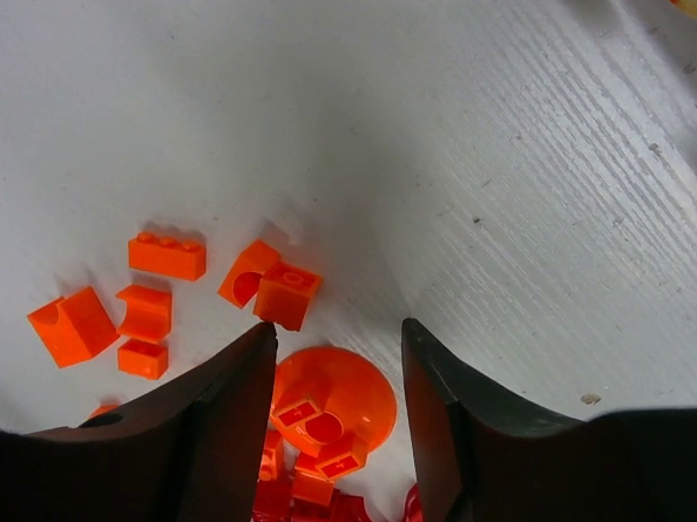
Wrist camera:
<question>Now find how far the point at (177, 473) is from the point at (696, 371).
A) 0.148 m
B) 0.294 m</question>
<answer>A</answer>
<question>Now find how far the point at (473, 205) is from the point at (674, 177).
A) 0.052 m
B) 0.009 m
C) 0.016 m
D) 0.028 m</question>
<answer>A</answer>
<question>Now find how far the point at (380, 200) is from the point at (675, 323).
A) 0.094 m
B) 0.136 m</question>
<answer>A</answer>
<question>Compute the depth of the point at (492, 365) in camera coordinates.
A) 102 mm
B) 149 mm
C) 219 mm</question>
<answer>B</answer>
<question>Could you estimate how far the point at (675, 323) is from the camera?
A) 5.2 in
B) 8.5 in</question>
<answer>A</answer>
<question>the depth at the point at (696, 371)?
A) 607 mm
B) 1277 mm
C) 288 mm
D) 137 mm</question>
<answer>D</answer>
